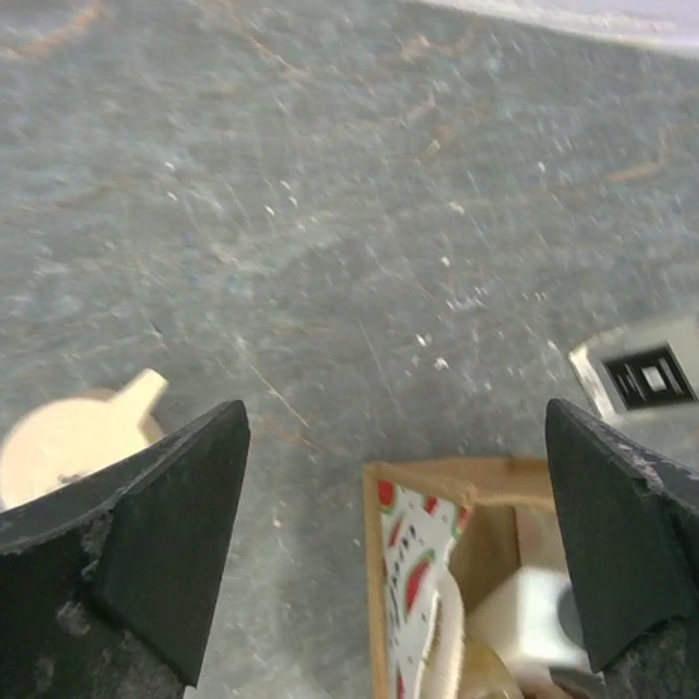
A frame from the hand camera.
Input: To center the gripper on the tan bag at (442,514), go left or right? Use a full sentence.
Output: To center on the tan bag at (442,514), the arm must translate right.
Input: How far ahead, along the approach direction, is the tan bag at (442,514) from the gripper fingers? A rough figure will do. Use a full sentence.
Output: To be level with the tan bag at (442,514), the gripper must still advance 2 inches.
